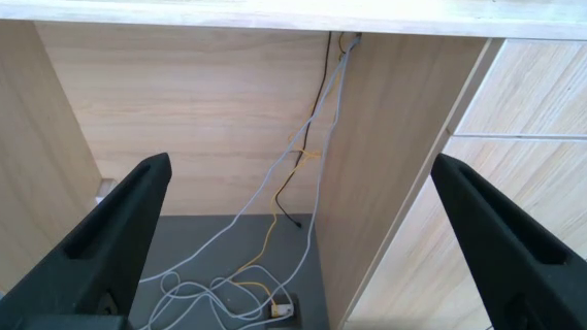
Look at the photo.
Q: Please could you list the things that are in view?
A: There are grey, yellow and black cables, wood-grain panels, a light tabletop, a dark grey floor, a small white-and-black item among the cables and two black gripper fingers.
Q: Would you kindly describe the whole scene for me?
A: The view looks into the open space under a desk or counter with light wood-grain panels. Several cables run down along the panels, and some lie in loops on the dark grey floor. Two black gripper fingers reach in from the left and right edges.
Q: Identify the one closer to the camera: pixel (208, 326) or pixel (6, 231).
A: pixel (6, 231)
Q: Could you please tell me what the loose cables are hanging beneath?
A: Under the light-coloured tabletop.
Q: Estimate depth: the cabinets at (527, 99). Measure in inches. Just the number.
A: 15.1
